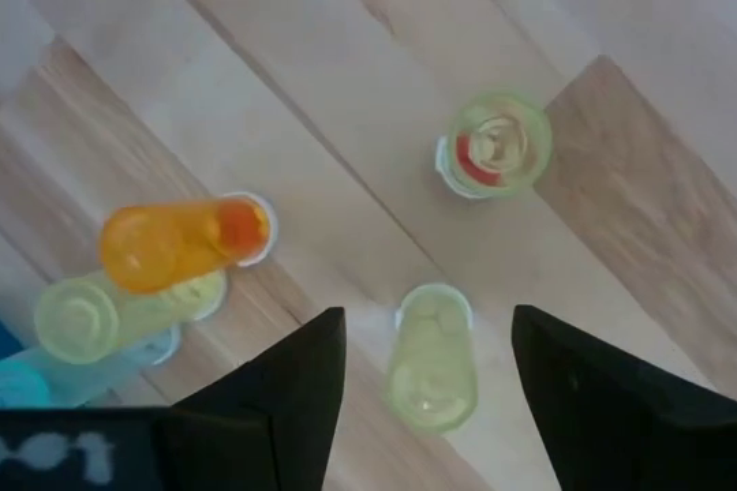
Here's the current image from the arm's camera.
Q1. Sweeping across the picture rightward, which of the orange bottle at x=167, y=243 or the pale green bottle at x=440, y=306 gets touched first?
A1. the orange bottle

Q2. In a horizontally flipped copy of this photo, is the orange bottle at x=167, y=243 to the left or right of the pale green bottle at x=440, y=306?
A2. right

